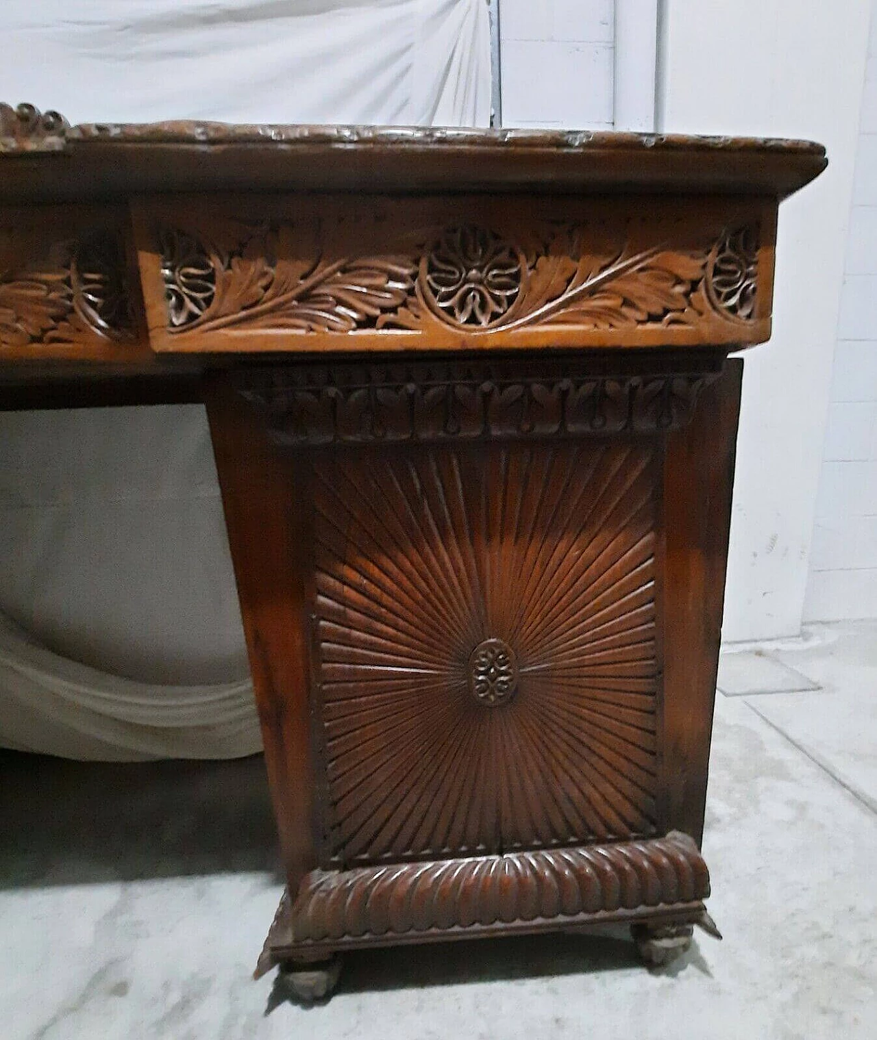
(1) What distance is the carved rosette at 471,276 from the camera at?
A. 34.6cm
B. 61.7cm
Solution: B
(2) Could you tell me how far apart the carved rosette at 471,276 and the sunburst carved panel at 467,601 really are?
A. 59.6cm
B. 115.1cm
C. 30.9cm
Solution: C
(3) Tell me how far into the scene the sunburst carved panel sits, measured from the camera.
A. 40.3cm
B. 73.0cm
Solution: B
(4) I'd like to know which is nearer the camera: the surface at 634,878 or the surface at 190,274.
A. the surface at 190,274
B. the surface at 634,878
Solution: A
